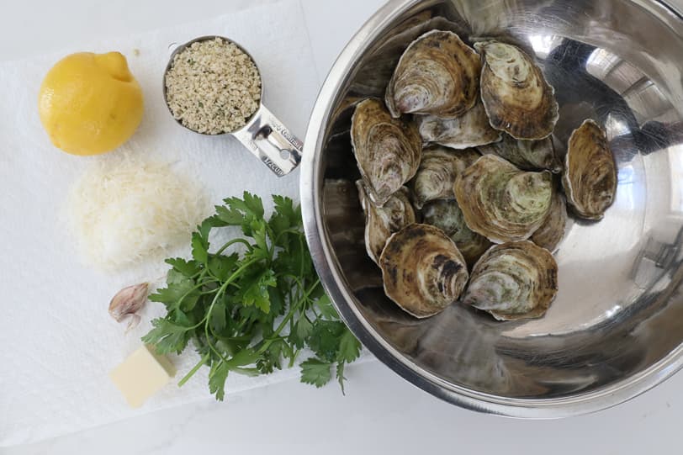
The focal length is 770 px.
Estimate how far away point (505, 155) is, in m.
0.491
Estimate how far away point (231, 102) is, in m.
0.503
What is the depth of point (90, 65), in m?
0.500
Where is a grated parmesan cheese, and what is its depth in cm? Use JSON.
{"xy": [134, 211], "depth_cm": 51.5}
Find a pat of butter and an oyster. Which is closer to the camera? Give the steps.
Pat of butter: at (142, 375), depth ≈ 52.1 cm
Oyster: at (383, 150), depth ≈ 45.9 cm
Comparison: 45.9 < 52.1
Closer: oyster
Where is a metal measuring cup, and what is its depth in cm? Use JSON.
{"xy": [257, 126], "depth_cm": 50.7}
